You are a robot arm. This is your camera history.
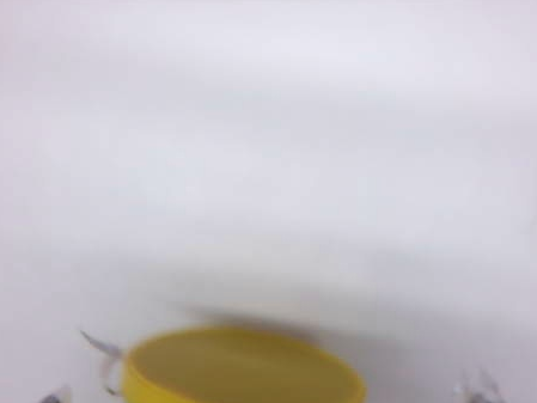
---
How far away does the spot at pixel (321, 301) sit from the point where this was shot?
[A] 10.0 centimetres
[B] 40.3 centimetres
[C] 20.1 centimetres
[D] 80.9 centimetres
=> C
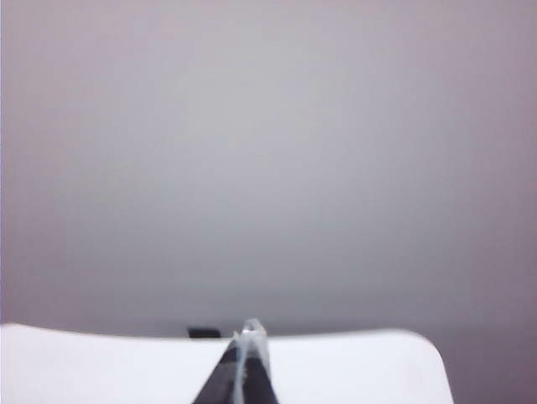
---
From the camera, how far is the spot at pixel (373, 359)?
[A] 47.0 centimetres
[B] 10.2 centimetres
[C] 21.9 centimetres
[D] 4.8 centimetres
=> A
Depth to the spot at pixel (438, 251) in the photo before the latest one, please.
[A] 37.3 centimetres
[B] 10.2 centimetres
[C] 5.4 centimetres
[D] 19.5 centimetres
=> D
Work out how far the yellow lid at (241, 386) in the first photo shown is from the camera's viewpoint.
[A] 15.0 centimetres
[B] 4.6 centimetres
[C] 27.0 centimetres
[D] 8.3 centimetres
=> A
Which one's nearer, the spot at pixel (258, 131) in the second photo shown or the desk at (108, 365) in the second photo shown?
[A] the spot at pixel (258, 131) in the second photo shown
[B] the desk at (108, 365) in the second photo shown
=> B
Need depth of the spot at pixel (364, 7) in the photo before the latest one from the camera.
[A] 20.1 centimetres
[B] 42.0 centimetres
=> A
